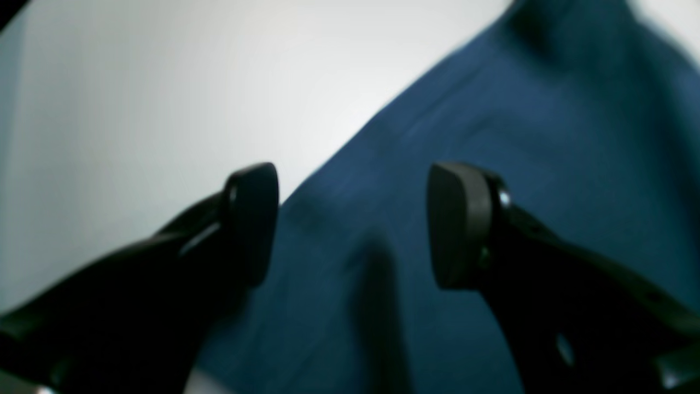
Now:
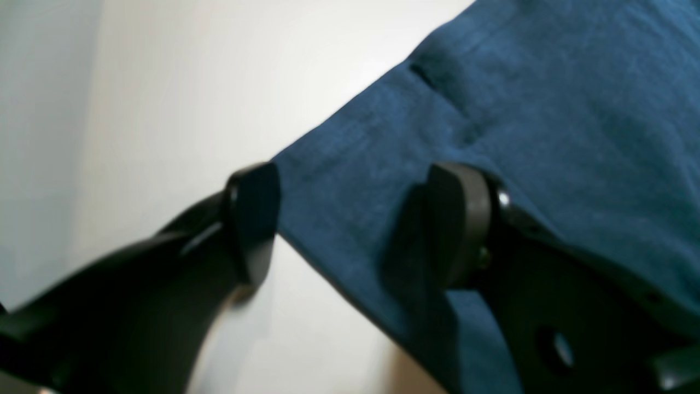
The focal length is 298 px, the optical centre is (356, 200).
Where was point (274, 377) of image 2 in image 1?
out of view
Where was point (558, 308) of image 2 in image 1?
on the gripper
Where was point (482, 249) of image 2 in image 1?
on the gripper
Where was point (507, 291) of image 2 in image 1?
on the gripper
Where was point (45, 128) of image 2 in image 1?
out of view
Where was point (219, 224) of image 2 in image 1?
on the gripper
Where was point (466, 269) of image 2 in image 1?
on the gripper
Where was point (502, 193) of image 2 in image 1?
on the gripper
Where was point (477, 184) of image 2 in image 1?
on the gripper
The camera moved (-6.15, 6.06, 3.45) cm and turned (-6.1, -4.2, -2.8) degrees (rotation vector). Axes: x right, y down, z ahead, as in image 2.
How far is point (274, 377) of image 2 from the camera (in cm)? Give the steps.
In image 1: out of view, so can't triangulate
Estimated depth ≈ 10.6 cm
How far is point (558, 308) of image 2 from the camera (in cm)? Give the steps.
In image 1: it moves with the camera, so can't triangulate
Estimated depth ≈ 6.3 cm
